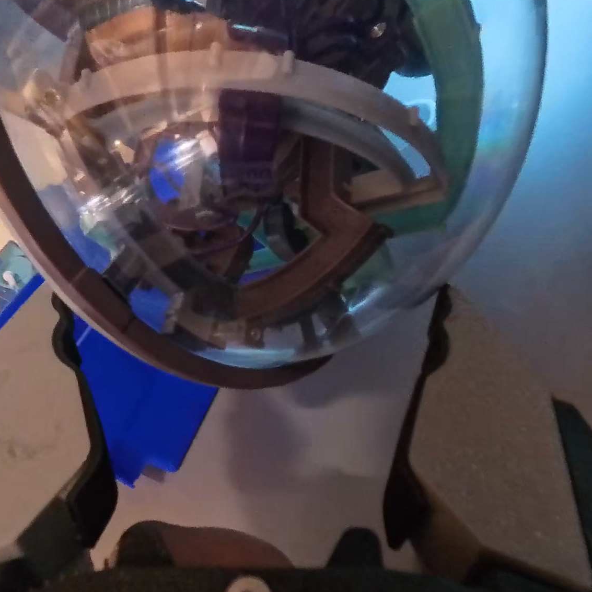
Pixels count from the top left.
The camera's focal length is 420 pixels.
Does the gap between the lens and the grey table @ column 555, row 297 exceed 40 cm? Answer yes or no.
no
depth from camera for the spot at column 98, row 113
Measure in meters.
roughly 0.08 m
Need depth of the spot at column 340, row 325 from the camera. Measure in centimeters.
roughly 11 cm
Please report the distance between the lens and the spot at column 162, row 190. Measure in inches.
roughly 3 in
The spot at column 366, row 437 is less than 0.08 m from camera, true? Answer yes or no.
no
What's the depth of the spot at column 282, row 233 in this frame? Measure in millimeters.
roughly 93 mm
